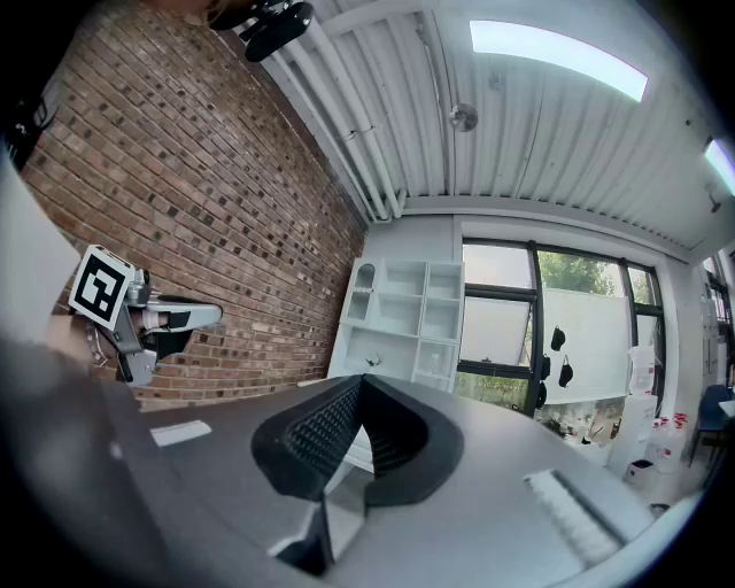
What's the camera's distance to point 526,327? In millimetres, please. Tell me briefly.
Looks like 1496 mm.
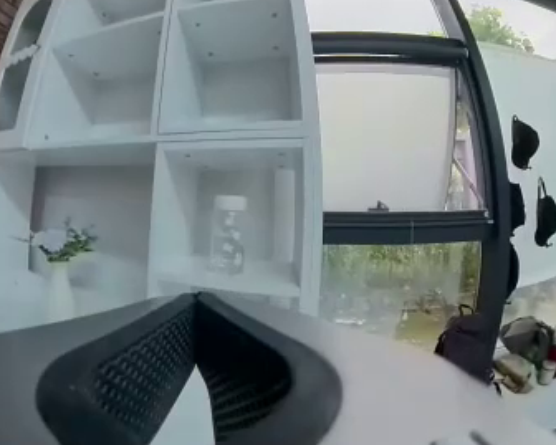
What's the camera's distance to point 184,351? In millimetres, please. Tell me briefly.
Looks like 101 mm.
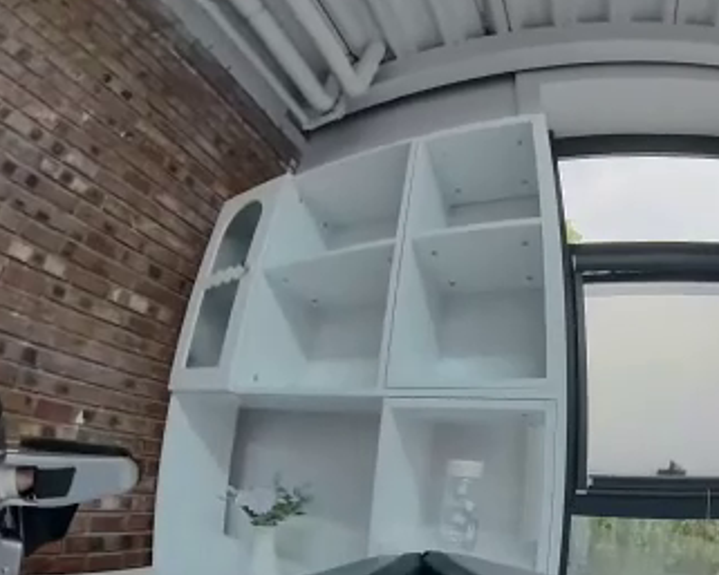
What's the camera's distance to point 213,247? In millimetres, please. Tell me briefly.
Looks like 1094 mm.
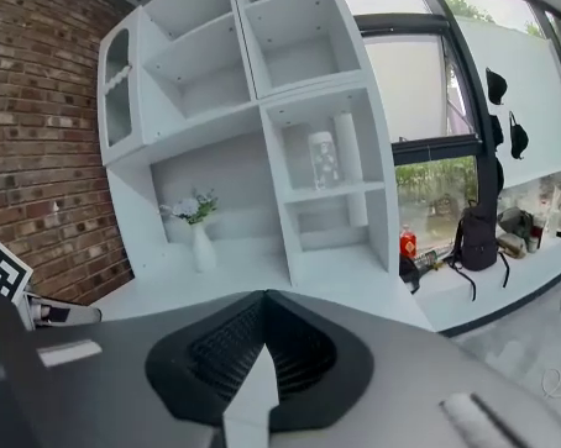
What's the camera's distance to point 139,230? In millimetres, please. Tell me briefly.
Looks like 725 mm.
